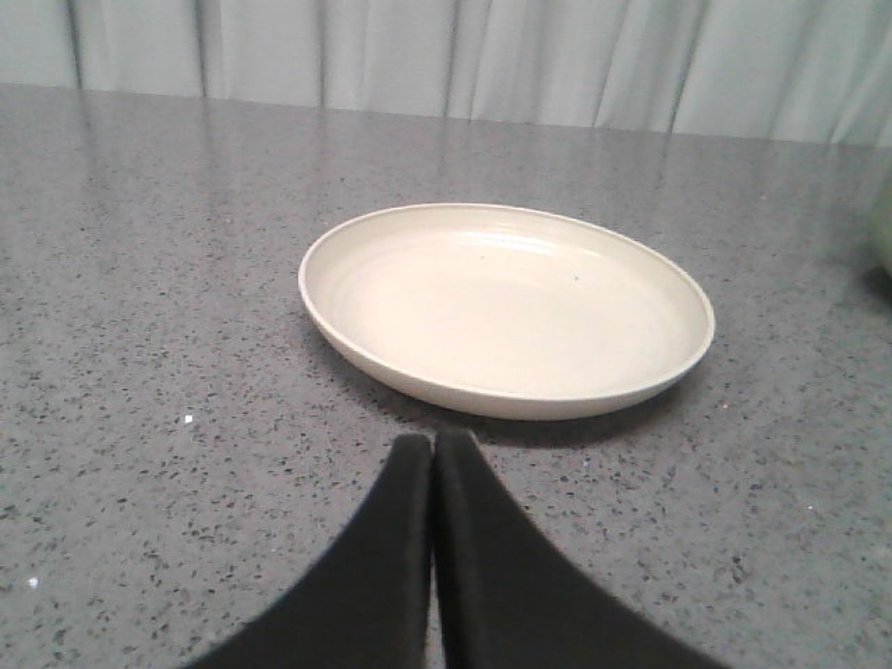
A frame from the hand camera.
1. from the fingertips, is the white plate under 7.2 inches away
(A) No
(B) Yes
(A) No
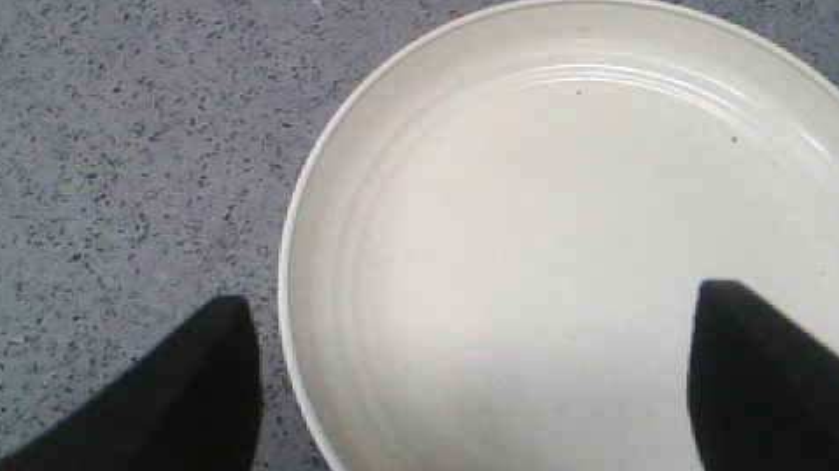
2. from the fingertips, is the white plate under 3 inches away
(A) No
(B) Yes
(A) No
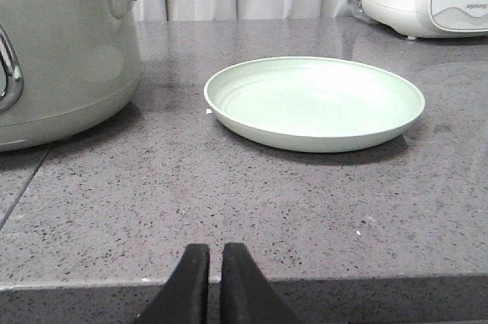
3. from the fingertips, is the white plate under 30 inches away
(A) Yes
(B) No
(A) Yes
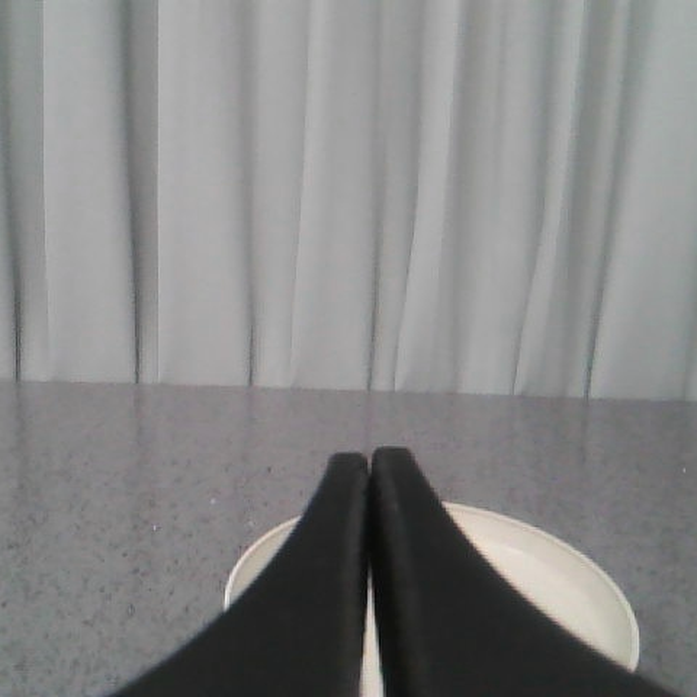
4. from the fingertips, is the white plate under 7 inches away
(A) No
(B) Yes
(A) No
